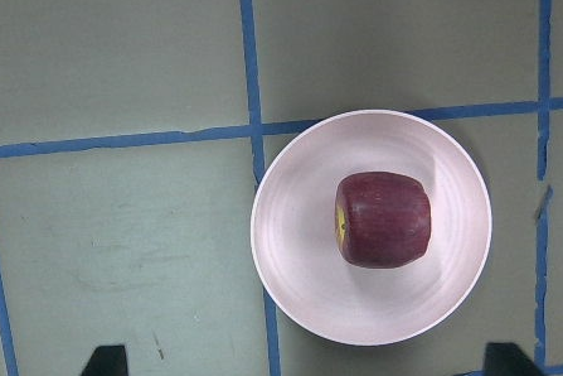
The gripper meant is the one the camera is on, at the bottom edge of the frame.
Query: What's the remaining forward stroke to the apple?
Result: About 27.3 cm.
Query: sideways move needed to align with the apple?
Result: 6.9 cm to the right.
Query: What is the distance that the fingertips are from the plate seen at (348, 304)?
Result: About 36.5 cm.
